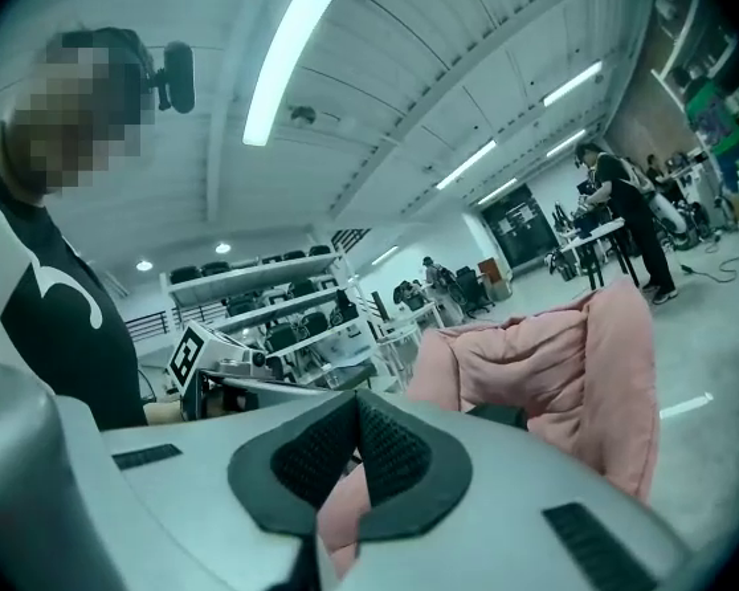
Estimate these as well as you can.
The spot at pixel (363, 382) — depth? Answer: It's about 1.433 m away.
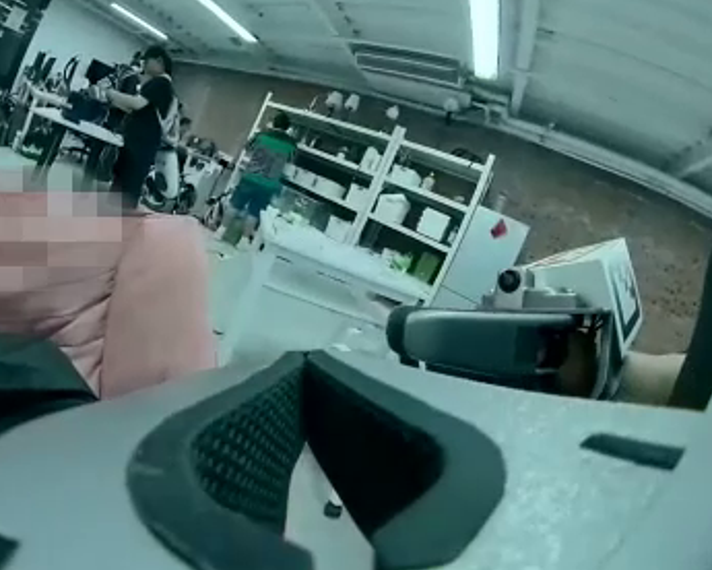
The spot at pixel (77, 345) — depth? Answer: It's about 0.383 m away.
